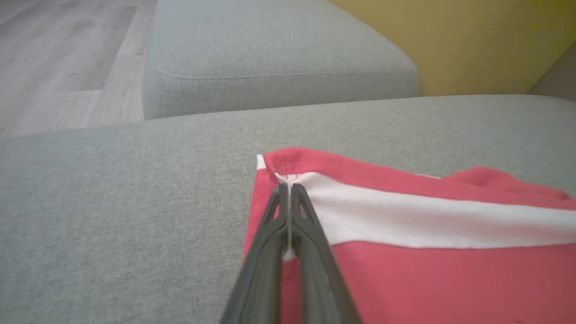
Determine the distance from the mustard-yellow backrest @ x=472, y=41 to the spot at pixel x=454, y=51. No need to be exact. 3 cm
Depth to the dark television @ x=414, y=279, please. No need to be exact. The camera can't see the dark television from here.
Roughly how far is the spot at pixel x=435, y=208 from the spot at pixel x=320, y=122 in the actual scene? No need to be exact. 13 cm
